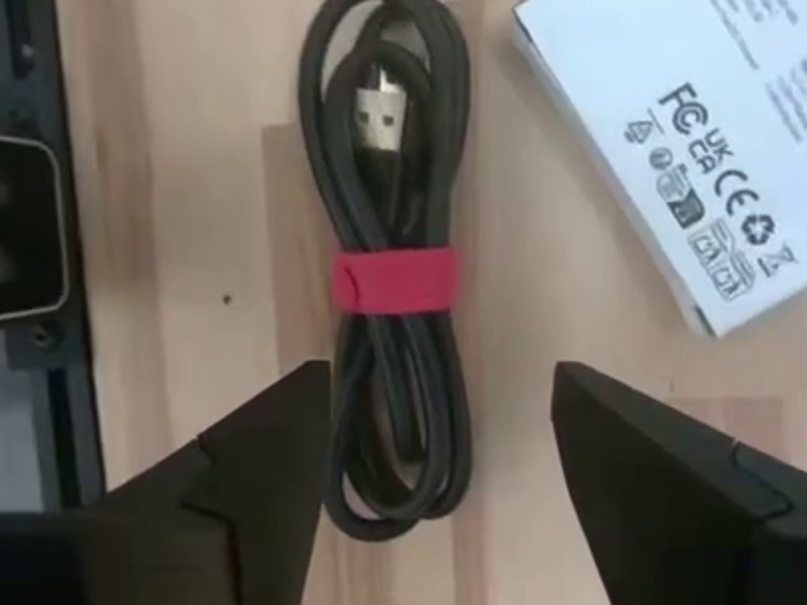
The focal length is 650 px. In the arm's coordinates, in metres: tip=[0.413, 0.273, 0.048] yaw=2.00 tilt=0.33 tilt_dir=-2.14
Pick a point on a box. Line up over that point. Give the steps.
Box: at (770, 50)
Where the gripper would land: (459, 344)
Error right in the image ~ 0.061 m
Error up in the image ~ 0.062 m
Image right, in the arm's axes = (cos(yaw), sin(yaw)) = (cos(2.00), sin(2.00)) = (-0.416, 0.909)
Image up, in the arm's axes = (-sin(yaw), cos(yaw)) = (-0.909, -0.416)
Move = error right * image right + error up * image up = 0.061 * (-0.416, 0.909) + 0.062 * (-0.909, -0.416) = (-0.082, 0.030) m
New position = tip + move = (0.413, 0.273) + (-0.082, 0.030) = (0.331, 0.303) m
Length of the move = sqrt((-0.082)**2 + 0.030**2) = 0.087 m
Lined up already (within 0.02 m)? 0.087 >= 0.02, so no
